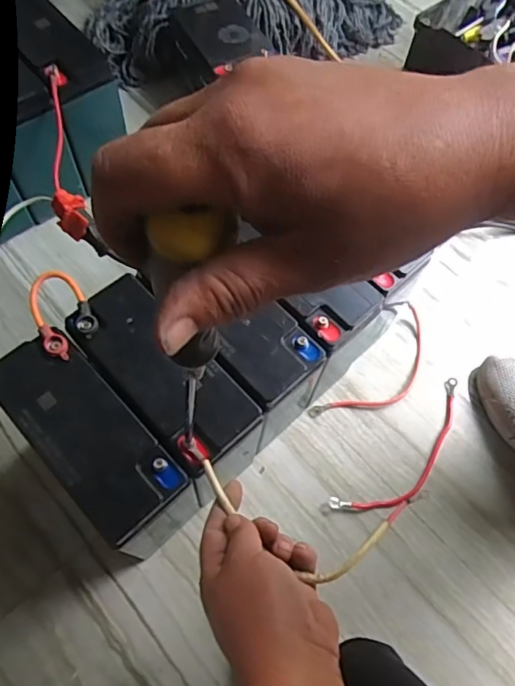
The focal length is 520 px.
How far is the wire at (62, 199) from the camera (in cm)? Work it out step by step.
Edge pixels: (48, 65), (76, 241)
True span ≈ 19.6 cm
Span in pixels = sqrt((76 - 48)^2 + (241 - 65)^2) = 178 px
Depth = focal length * true span / span in pixels = 520 * 19.6 / 178 = 57.3 cm
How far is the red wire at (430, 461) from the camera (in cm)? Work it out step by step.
Edge pixels: (457, 381), (329, 510)
True span ≈ 20.5 cm
Span in pixels = sqrt((457 - 329)^2 + (510 - 381)^2) = 182 px
Depth = focal length * true span / span in pixels = 520 * 20.5 / 182 = 58.6 cm
